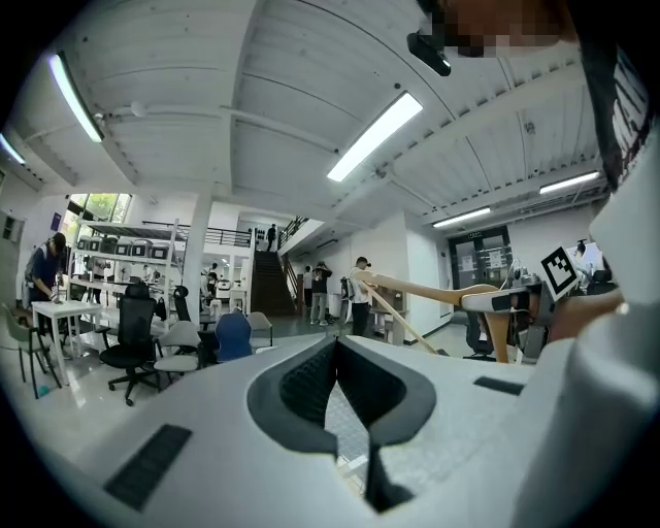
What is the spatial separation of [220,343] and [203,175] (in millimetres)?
2497

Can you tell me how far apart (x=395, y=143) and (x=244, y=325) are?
2868mm

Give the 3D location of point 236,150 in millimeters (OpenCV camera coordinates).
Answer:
(-1213, -1417, 1545)

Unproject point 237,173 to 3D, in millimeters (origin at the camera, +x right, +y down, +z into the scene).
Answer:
(-1454, -1350, 1998)

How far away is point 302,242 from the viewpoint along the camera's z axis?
4701 mm

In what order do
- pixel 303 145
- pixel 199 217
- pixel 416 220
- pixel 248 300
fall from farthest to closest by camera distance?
pixel 248 300, pixel 416 220, pixel 199 217, pixel 303 145

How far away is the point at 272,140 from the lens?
1.498 metres

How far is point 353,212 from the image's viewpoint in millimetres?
3377

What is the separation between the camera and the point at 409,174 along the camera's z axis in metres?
2.050

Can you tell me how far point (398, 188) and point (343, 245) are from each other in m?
2.619

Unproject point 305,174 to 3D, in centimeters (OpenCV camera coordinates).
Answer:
(-39.9, -131.0, 216.1)

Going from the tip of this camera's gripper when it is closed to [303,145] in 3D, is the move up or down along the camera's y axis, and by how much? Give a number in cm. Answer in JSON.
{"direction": "up", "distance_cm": 144.7}

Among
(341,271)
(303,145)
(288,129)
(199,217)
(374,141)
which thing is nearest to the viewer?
(374,141)

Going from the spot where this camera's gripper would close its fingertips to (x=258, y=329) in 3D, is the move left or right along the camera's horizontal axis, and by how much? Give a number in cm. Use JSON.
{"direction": "left", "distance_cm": 105.1}

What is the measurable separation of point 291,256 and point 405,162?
452.0cm

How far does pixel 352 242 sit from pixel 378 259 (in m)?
1.152

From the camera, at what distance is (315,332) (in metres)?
2.836

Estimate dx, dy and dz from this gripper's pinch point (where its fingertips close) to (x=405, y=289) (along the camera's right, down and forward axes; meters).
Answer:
(0.122, -0.004, 0.147)

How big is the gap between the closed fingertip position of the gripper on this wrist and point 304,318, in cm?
431.4

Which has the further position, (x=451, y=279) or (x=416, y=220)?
(x=451, y=279)

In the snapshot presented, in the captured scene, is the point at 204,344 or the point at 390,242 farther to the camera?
the point at 390,242

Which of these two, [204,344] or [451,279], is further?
[451,279]

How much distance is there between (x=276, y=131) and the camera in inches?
53.91

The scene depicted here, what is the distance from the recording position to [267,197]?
257.6cm

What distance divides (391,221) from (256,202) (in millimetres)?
2795

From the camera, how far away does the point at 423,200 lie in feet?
8.863

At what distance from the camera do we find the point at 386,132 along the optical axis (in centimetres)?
103.1
